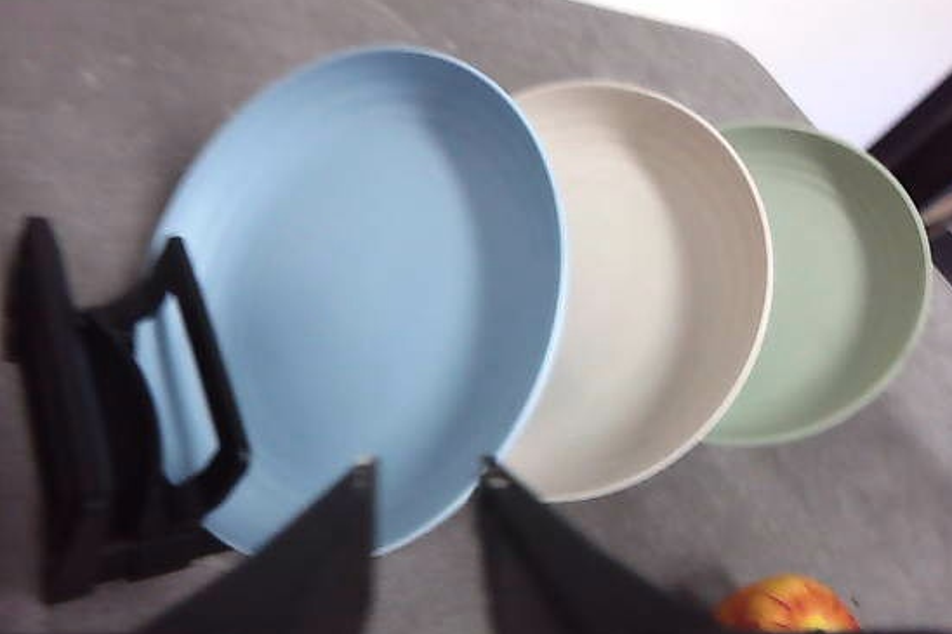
In this image, the depth of the blue plate located at (372,280) is roughly 32 cm.
For the jaws to reach the apple located at (784,605), they need to travel 17 cm to the right, 18 cm down and 19 cm forward.
The gap between the jaw tips and the plate rack located at (85,428) is about 16 cm.
